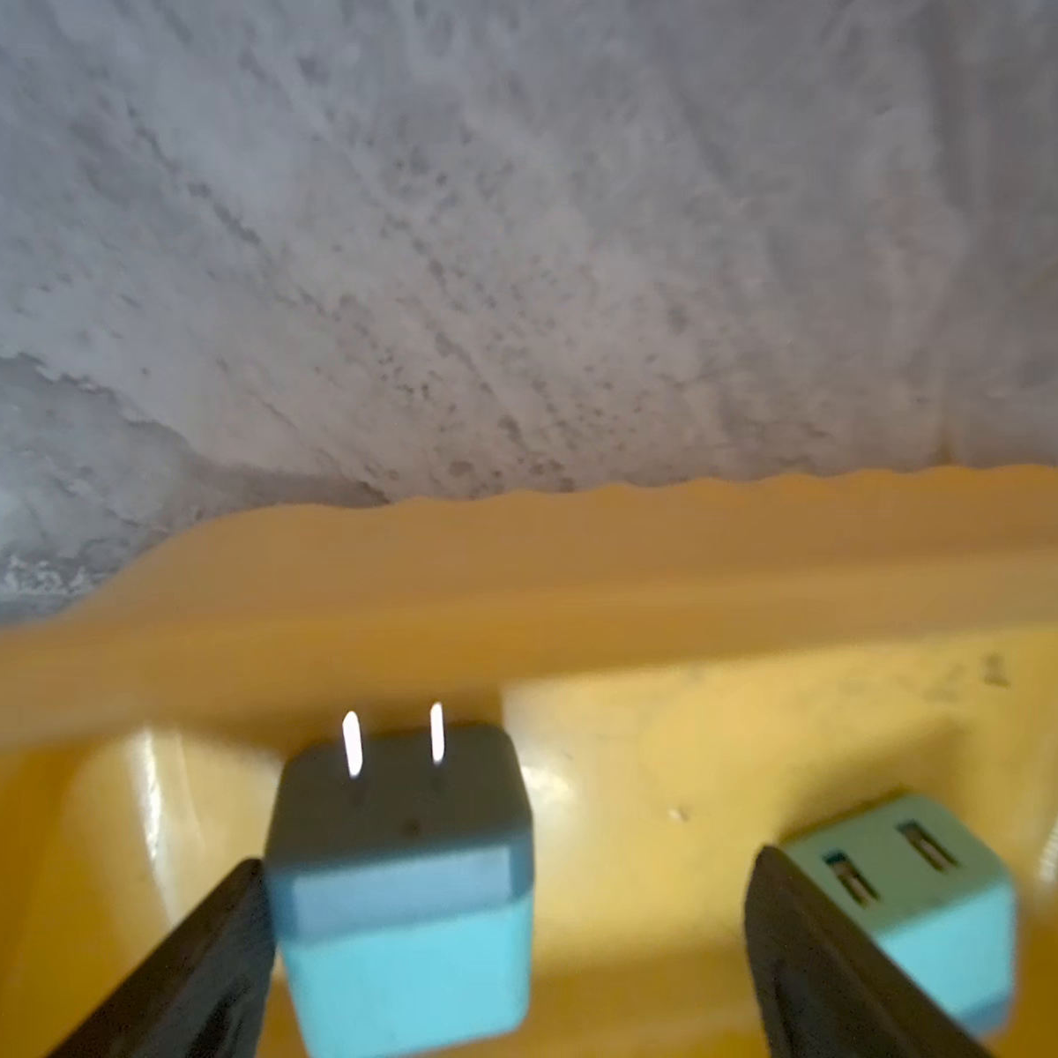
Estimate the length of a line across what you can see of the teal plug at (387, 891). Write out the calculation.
Real size ≈ 3.9 cm
Edge pixels: (268, 896), (533, 887)
Apparent size = sqrt((533 - 268)^2 + (896 - 887)^2) = 265 px
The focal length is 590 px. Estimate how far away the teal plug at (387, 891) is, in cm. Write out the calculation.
Depth = focal length * real size / apparent size = 590 * 3.9 / 265 = 8.7 cm
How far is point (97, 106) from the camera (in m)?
0.074
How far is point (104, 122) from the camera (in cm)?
7.4
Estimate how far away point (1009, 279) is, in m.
0.103
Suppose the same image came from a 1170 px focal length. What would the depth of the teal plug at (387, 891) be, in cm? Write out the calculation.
Depth = focal length * real size / apparent size = 1170 * 3.9 / 265 = 17.2 cm
